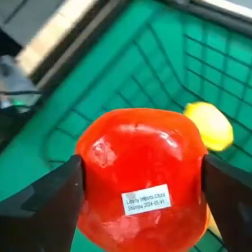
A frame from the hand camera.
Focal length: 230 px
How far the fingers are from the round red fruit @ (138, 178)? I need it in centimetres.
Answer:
1.4 cm
